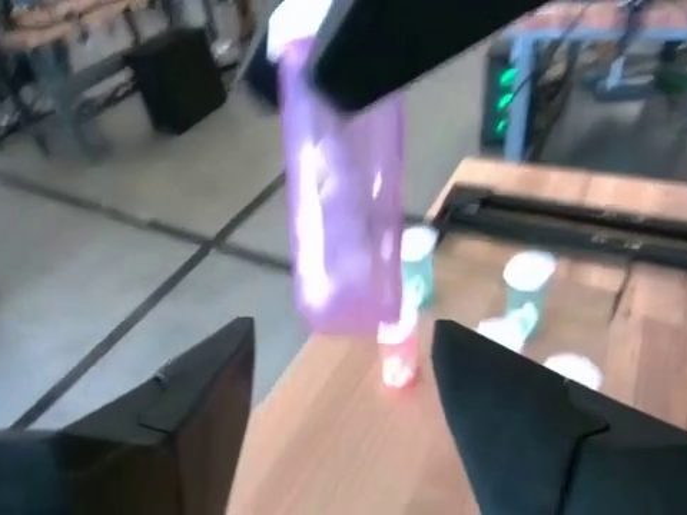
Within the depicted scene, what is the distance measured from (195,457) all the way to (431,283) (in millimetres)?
318

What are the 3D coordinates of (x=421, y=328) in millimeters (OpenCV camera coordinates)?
(59, 54, 360)

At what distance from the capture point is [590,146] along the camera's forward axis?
213.2 centimetres

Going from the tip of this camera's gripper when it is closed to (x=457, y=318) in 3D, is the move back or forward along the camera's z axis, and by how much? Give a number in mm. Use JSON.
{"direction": "forward", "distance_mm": 251}

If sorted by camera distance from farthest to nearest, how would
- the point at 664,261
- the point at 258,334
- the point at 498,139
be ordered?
the point at 498,139 > the point at 258,334 > the point at 664,261

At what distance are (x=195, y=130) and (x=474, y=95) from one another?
1882 millimetres

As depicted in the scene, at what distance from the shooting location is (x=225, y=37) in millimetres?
4235

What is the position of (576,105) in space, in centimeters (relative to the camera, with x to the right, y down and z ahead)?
(117.6, -77.4, 243.2)

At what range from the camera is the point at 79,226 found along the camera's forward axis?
95.89 inches

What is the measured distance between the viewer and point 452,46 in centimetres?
7.4

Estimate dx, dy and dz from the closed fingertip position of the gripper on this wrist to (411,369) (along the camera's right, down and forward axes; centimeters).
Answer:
(4.3, 5.5, 20.5)

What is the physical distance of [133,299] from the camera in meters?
1.920

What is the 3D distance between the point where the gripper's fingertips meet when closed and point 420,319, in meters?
0.264

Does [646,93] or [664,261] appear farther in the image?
[646,93]

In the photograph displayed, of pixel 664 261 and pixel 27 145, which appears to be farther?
pixel 27 145

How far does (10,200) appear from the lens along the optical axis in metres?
2.776

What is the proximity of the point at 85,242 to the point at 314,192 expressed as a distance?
261.2cm

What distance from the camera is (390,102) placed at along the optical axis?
0.263 feet

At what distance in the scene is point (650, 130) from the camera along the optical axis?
2.159 metres

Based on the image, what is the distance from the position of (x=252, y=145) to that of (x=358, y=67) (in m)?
2.968

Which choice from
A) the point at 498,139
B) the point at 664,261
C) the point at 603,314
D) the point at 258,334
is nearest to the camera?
the point at 603,314

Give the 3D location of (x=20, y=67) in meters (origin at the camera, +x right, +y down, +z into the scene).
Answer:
(-2.280, -1.342, 3.099)

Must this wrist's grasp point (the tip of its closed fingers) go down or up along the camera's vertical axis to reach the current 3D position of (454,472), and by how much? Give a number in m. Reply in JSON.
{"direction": "down", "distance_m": 0.106}

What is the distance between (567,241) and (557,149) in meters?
1.733

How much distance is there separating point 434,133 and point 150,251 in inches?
65.89

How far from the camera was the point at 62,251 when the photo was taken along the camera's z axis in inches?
90.05
